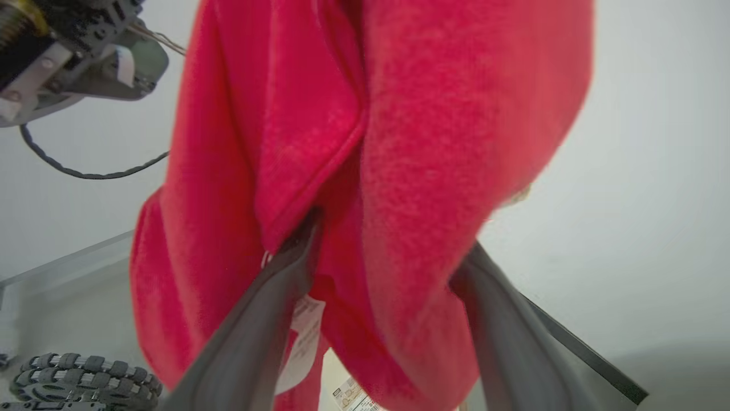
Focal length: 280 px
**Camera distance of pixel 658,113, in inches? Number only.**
14.1

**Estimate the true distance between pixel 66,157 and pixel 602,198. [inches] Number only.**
47.0

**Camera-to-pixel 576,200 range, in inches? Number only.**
18.7

